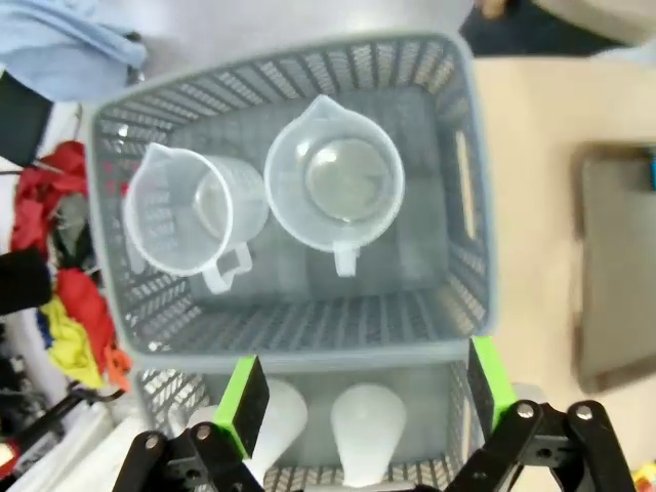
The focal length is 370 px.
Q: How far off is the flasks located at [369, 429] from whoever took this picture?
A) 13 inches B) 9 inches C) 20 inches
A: A) 13 inches
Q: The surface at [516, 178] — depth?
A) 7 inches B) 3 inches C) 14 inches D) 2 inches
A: C) 14 inches
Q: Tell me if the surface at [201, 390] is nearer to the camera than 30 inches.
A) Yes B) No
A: A) Yes
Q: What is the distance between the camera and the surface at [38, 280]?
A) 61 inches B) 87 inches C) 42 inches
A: C) 42 inches
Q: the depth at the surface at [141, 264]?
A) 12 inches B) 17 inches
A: A) 12 inches
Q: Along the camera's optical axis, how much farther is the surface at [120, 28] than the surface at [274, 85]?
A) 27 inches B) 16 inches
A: A) 27 inches
